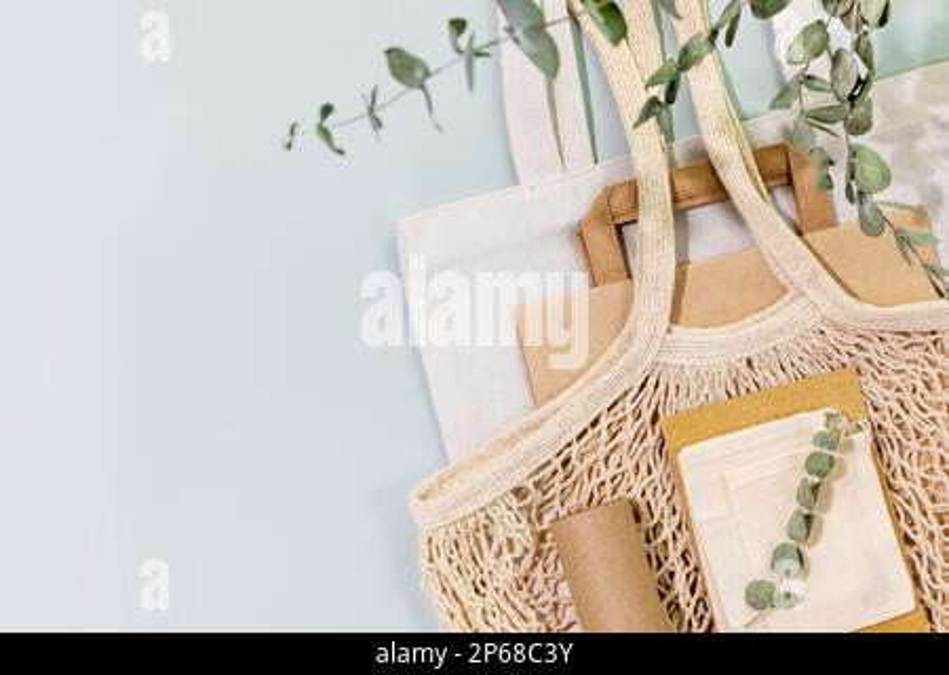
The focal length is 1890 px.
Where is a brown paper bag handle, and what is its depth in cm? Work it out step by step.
Location: (696, 197)
Opposite edges: (578, 235), (817, 176)
Size in the image = sqrt((817 - 578)**2 + (235 - 176)**2) = 246 px
Physical size ~ 16.4 cm
Distance = focal length * physical size / size in the image = 1890 * 16.4 / 246 = 126.0 cm
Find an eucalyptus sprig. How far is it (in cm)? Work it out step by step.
Location: (800, 522)
Opposite edges: (751, 625), (842, 414)
Size in the image = sqrt((842 - 751)**2 + (625 - 414)**2) = 230 px
Physical size ~ 14.5 cm
Distance = focal length * physical size / size in the image = 1890 * 14.5 / 230 = 119.2 cm
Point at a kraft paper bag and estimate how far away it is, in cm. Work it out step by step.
Location: (724, 294)
Opposite edges: (521, 349), (935, 256)
Size in the image = sqrt((935 - 521)**2 + (349 - 256)**2) = 424 px
Physical size ~ 28.0 cm
Distance = focal length * physical size / size in the image = 1890 * 28.0 / 424 = 124.8 cm
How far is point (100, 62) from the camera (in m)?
1.309
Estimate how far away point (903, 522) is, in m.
1.234
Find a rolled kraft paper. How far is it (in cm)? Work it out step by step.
Location: (610, 572)
Opposite edges: (583, 513), (637, 631)
Size in the image = sqrt((637 - 583)**2 + (631 - 513)**2) = 130 px
Physical size ~ 8.2 cm
Distance = focal length * physical size / size in the image = 1890 * 8.2 / 130 = 119.2 cm
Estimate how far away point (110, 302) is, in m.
1.308
